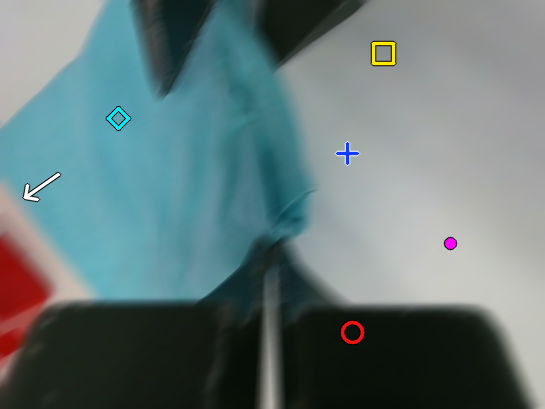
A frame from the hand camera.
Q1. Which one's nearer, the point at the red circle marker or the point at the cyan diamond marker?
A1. the point at the red circle marker

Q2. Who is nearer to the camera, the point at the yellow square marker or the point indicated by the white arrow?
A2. the point at the yellow square marker

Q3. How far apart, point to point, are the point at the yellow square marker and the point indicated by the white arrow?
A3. 27.5 cm

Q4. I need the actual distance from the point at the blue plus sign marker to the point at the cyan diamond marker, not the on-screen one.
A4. 14.6 cm

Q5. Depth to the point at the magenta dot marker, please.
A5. 19.5 cm

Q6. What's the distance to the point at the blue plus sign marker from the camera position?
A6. 20.4 cm

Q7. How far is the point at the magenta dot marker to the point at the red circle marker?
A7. 19.0 cm

